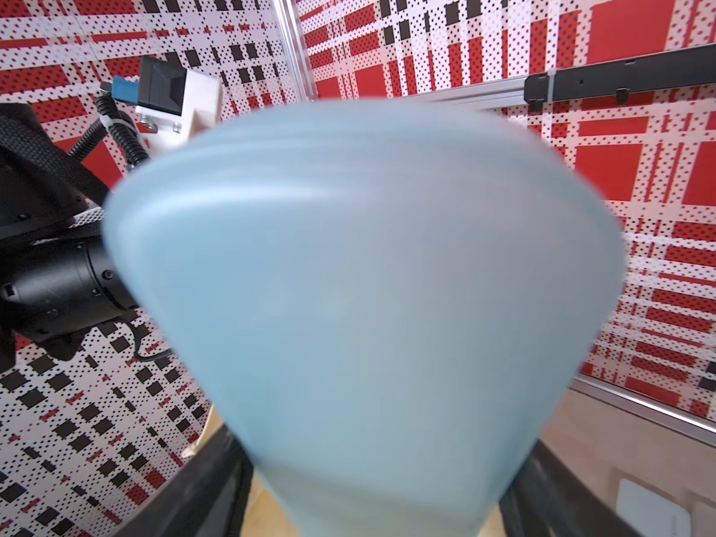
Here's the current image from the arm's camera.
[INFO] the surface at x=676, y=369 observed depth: 445 millimetres
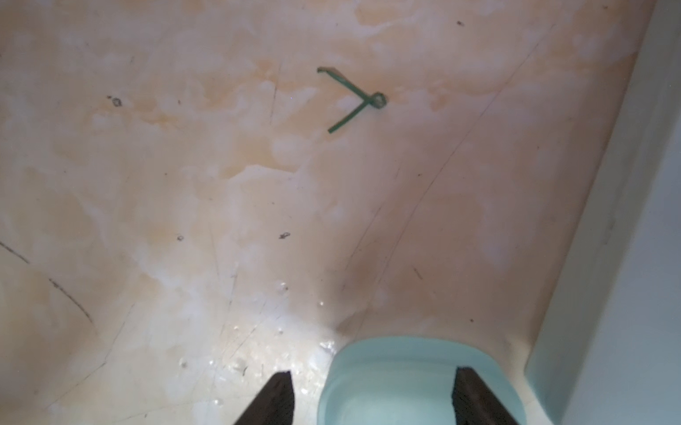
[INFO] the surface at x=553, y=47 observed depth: 94 millimetres
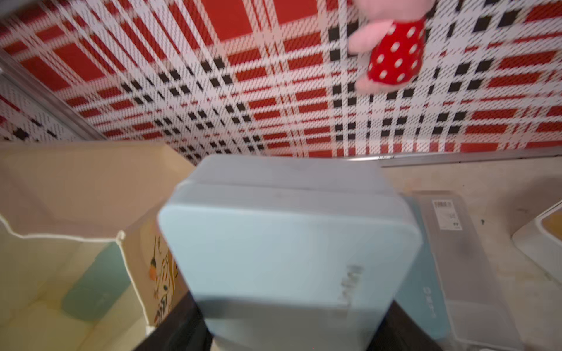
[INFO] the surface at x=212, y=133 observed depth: 547 millimetres
